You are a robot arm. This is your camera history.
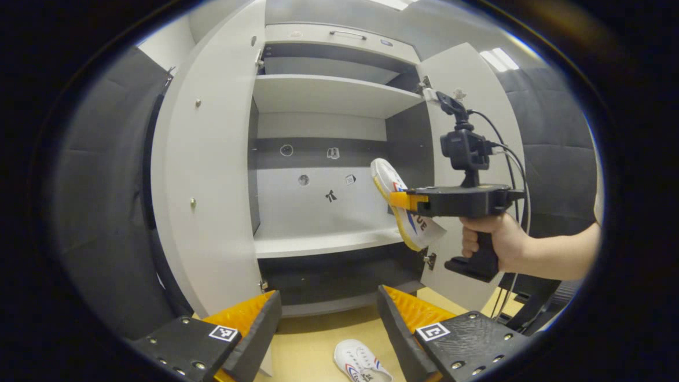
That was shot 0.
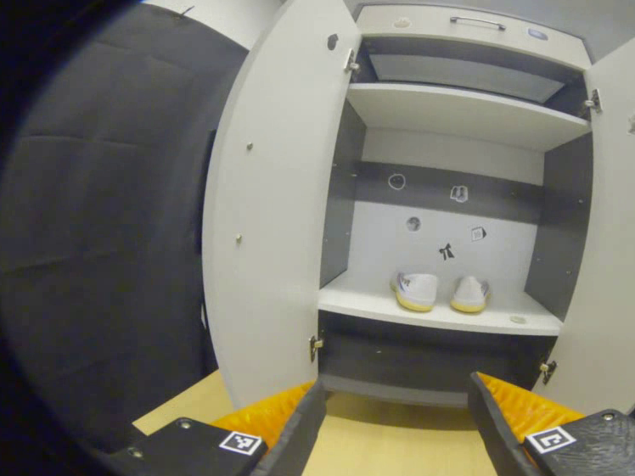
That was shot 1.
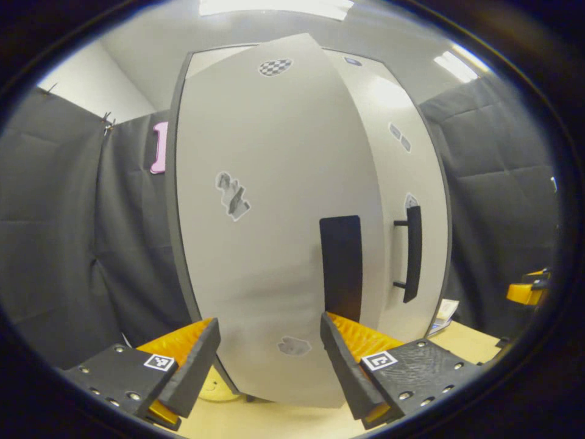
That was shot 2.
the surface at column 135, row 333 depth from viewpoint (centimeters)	57.3
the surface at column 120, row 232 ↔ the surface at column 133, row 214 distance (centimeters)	12.3
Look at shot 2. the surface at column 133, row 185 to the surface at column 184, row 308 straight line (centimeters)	73.7
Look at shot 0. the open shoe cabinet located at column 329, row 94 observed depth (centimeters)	50.7
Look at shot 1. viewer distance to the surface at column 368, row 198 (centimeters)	74.8
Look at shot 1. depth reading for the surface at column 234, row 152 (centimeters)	24.5
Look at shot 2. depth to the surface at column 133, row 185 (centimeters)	70.6
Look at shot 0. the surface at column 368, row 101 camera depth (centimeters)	56.7
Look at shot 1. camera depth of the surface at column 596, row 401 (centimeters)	15.7
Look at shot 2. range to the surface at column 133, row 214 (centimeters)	69.2
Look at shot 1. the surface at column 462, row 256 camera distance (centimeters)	67.1
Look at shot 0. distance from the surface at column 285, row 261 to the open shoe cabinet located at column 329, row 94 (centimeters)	68.7
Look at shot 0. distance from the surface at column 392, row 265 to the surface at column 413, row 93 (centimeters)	70.9
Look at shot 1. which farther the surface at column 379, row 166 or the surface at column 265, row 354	surface at column 379, row 166
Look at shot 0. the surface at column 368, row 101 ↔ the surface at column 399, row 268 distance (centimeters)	68.5
